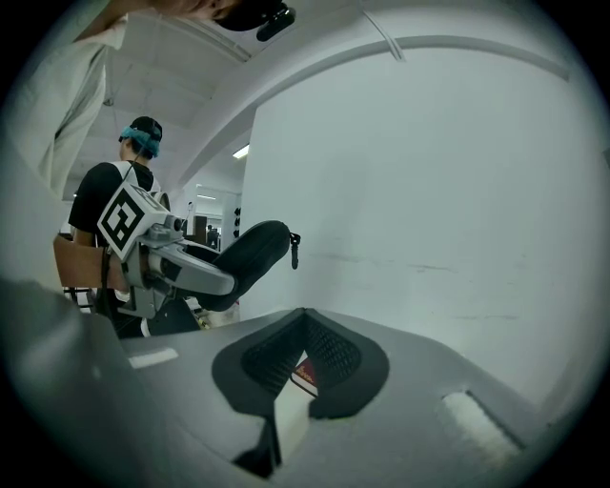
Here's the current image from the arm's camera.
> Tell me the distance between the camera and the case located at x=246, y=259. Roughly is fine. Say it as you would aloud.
Six inches.
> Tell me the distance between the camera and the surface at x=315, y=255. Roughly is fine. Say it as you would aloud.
Twenty-two inches.
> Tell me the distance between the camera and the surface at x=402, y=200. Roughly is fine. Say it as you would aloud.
Fifteen inches.
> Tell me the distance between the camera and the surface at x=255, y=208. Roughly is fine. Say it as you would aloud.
Thirty inches.
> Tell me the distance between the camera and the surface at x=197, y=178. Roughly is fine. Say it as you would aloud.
One hundred twenty-three inches.
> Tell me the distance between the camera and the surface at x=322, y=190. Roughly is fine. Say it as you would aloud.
Twenty-one inches.
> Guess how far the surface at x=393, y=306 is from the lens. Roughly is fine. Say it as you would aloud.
Sixteen inches.
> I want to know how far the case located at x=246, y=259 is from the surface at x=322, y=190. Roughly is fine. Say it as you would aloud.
Eighteen inches.
